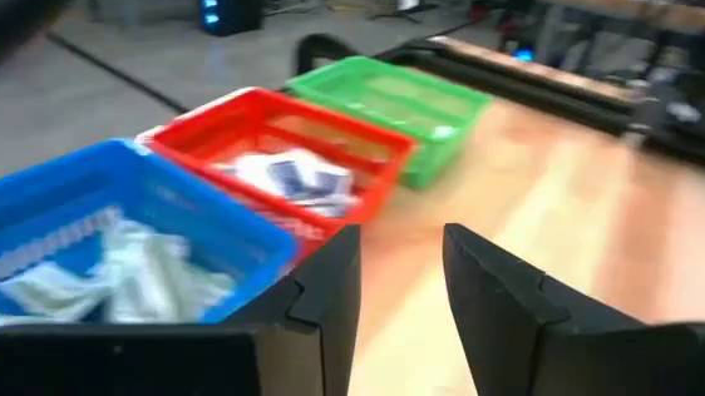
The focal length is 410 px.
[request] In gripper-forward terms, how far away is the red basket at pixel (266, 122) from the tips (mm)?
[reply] 246 mm.
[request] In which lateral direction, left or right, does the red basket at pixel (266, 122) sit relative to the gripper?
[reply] Left.
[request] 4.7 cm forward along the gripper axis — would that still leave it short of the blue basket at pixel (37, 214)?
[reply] Yes.
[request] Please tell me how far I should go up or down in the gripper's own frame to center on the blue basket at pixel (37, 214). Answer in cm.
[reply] 4.3 cm down.
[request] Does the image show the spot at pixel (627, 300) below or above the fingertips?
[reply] Below.
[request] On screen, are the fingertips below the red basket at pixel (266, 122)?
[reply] Yes.
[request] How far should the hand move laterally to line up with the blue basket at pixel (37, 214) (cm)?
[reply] 19.7 cm to the left.
